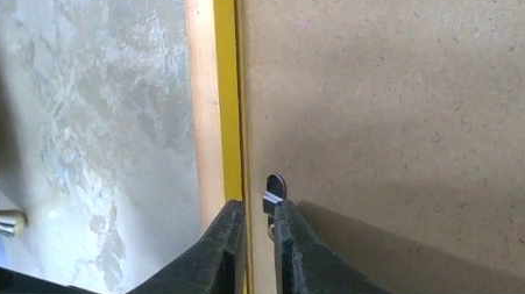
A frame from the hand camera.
### Please report the distance between the fingertips and the backing board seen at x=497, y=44. Report lengths in millimetres.
approximately 79 mm

